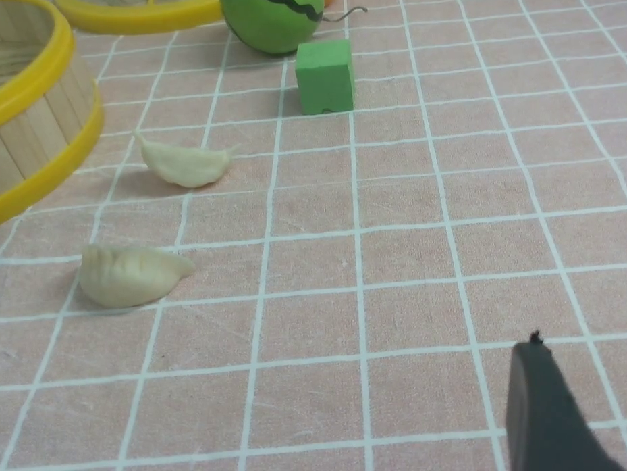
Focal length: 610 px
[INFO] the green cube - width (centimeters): 3.6
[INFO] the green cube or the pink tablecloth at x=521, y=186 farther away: green cube
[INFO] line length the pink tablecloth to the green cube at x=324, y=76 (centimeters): 14.6
